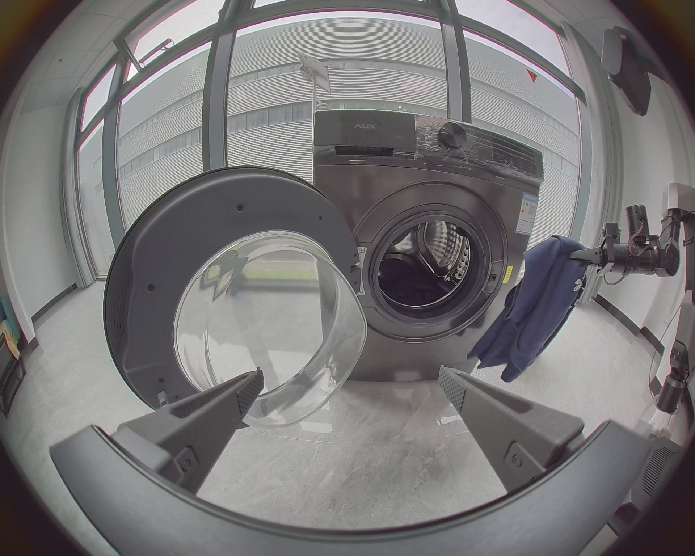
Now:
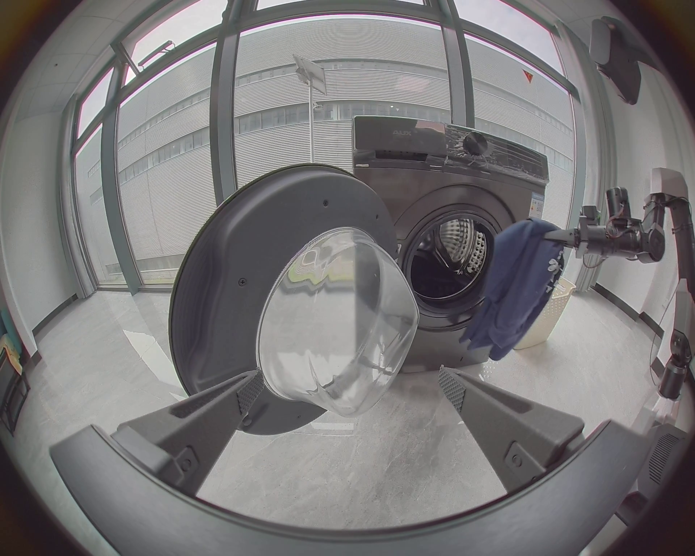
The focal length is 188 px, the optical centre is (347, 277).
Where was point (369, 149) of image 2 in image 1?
[329, 144]
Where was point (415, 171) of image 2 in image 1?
[380, 167]
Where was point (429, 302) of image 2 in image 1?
[403, 310]
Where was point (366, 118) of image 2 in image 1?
[328, 113]
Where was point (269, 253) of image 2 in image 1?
[178, 259]
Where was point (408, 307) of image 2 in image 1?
[355, 317]
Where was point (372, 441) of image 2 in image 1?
[334, 449]
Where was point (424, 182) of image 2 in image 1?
[391, 179]
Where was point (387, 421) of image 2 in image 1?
[353, 431]
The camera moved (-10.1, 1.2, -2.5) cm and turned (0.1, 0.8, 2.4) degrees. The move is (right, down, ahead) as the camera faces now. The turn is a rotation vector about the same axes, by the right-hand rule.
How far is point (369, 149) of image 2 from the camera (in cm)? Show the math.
In image 1: (329, 144)
Lens distortion: too large to triangulate
Depth ~ 36.0 cm
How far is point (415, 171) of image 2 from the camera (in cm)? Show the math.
In image 1: (380, 167)
Lens distortion: too large to triangulate
Depth ~ 38.5 cm
